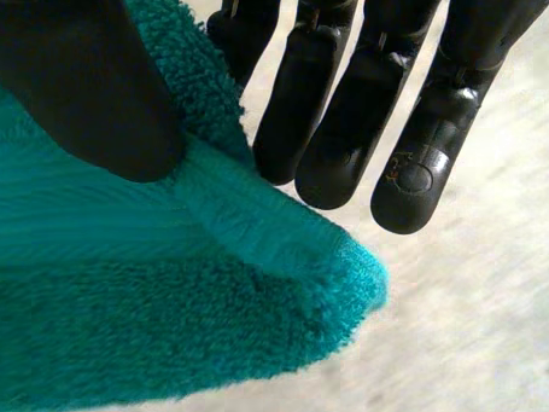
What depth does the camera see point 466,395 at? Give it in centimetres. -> The camera is 58.5 centimeters from point 466,395.
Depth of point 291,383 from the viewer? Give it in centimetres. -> Approximately 53.7 centimeters.
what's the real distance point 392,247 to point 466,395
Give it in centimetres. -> Estimated: 20.3 centimeters.
